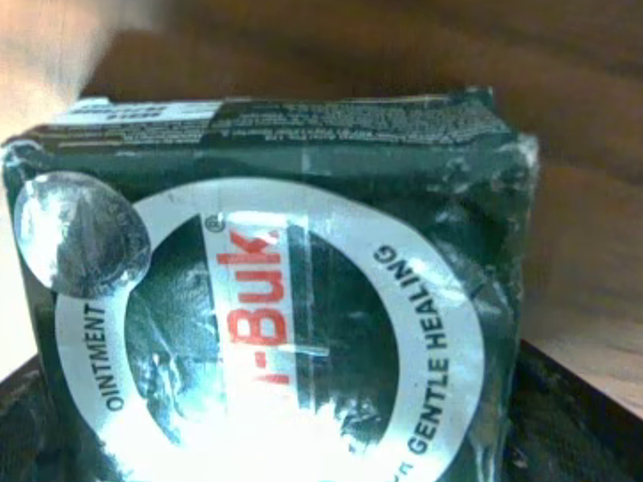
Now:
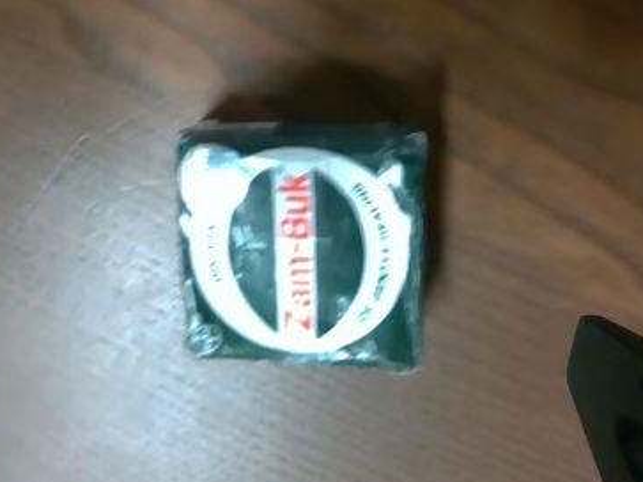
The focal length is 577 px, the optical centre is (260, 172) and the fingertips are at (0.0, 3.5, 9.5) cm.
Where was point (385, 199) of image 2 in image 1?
[443, 276]
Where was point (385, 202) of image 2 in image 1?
[442, 282]
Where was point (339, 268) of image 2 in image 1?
[346, 394]
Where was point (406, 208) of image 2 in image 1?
[488, 293]
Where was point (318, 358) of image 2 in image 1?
out of view
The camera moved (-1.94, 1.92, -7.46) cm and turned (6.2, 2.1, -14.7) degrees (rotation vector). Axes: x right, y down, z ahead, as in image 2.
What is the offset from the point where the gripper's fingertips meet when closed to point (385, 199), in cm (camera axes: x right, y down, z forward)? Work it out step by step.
Same point in image 1: (443, 276)
Lens distortion: small
Corrected for the turn = (443, 276) rotated by (-6.2, -2.1, 14.7) degrees = (384, 382)
Disparity in y = 382 - 199 = 183 px
Pixels from centre = 382 - 172 = 210 px
Depth = (focal length × move down - pixels from centre × move ahead) / disparity = (577 × 1.92 - 210 × (-7.46)) / 183 = (1107.84 - (-1566.6)) / 183 = 2674.44 / 183 = 14.6 cm
Right of the camera = (x - centre x) × depth / focal length = (385 - 260) × 14.6 / 577 = 3.2 cm
Down from the camera = (y - centre y) × depth / focal length = (199 - 172) × 14.6 / 577 = 0.7 cm
Offset = (right, down, depth) - fingertips = (3.2, 0.7, 14.6) - (0.0, 3.5, 9.5) = (3.2, -2.8, 5.1) cm
Between the fingers? no
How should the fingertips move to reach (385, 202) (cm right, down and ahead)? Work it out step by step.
Same point in image 1: (442, 282)
Lens distortion: small
Corrected for the turn = (442, 282) rotated by (-6.2, -2.1, 14.7) degrees = (382, 388)
Disparity in y = 388 - 202 = 186 px
Pixels from centre = 388 - 172 = 216 px
Depth = (focal length × move down - pixels from centre × move ahead) / disparity = (577 × 1.92 - 216 × (-7.46)) / 186 = (1107.84 - (-1611.36)) / 186 = 2719.2 / 186 = 14.6 cm
Right of the camera = (x - centre x) × depth / focal length = (385 - 260) × 14.6 / 577 = 3.2 cm
Down from the camera = (y - centre y) × depth / focal length = (202 - 172) × 14.6 / 577 = 0.8 cm
Offset = (right, down, depth) - fingertips = (3.2, 0.8, 14.6) - (0.0, 3.5, 9.5) = (3.2, -2.7, 5.1) cm
Between the fingers? no
